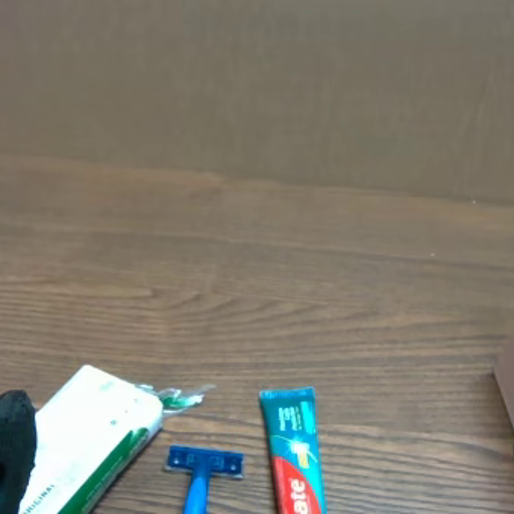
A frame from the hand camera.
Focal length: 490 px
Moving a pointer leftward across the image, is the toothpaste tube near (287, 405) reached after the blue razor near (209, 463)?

no

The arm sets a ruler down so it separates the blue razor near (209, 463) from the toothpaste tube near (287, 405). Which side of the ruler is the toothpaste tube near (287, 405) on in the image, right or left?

right

